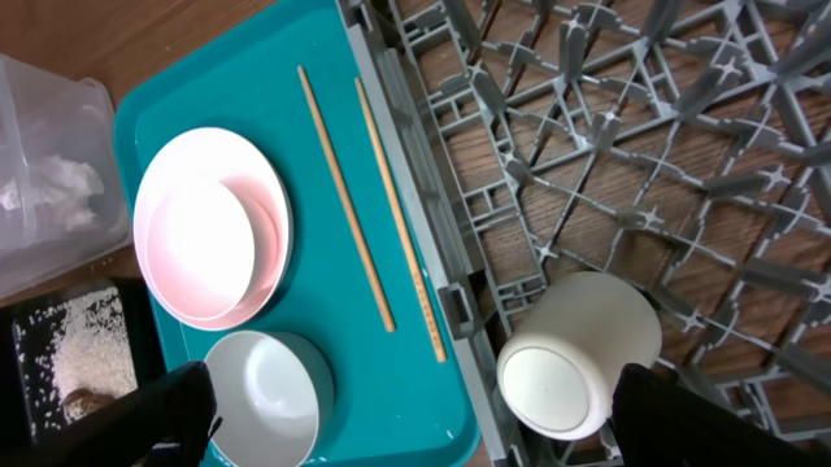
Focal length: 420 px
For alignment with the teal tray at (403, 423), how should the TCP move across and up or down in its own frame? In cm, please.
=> 0.8 left, 21.6 down
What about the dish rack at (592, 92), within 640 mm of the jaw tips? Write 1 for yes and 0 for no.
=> 1
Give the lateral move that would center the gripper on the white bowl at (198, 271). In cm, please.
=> 20.4 left
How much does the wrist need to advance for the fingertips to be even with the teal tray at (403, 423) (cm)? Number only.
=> 17.7
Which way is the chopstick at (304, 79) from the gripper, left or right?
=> left
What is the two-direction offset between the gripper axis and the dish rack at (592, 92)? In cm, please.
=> 12.1 right, 3.9 up
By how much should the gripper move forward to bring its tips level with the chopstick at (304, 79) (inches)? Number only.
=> 12.4
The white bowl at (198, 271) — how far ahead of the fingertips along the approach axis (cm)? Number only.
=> 27.3
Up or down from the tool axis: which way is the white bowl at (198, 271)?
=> down
